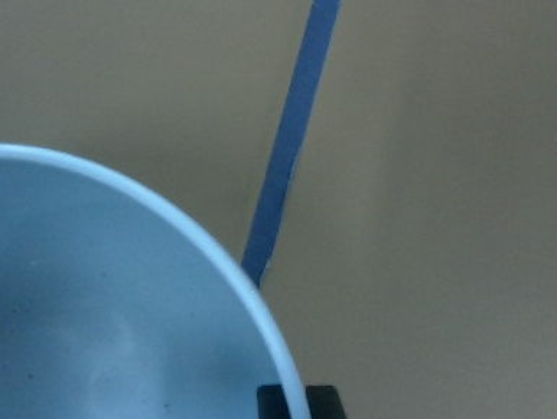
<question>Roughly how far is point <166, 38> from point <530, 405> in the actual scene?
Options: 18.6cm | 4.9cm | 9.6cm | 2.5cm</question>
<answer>18.6cm</answer>
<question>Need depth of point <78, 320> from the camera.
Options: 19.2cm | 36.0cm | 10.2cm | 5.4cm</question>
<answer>19.2cm</answer>
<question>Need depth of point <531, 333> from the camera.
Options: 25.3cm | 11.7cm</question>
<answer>25.3cm</answer>
